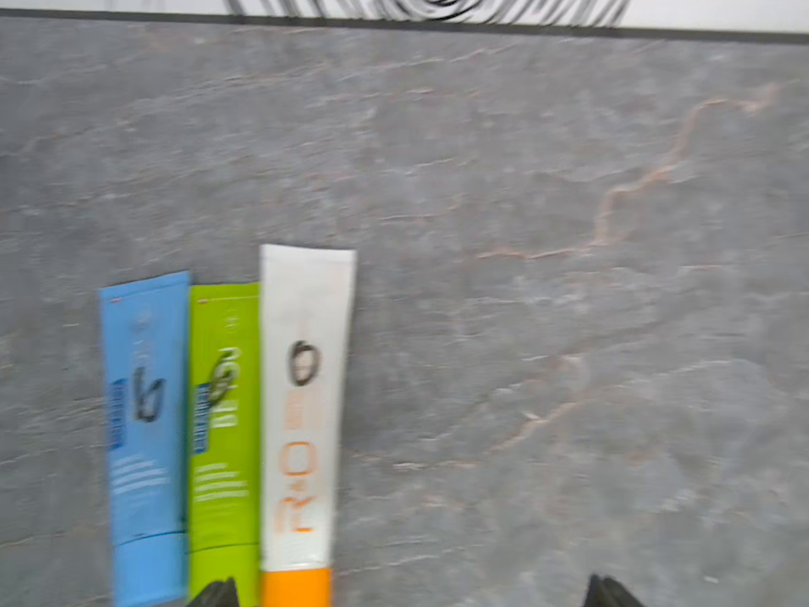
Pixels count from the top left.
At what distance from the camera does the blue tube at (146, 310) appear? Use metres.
About 0.241 metres.
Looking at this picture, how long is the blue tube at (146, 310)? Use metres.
About 0.149 metres.
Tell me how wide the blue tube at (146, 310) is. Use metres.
About 0.034 metres.
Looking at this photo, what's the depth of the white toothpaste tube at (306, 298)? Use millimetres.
About 242 millimetres.
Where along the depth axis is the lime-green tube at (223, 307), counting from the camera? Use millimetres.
About 246 millimetres.
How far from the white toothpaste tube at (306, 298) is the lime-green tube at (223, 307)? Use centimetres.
About 4.5 centimetres.
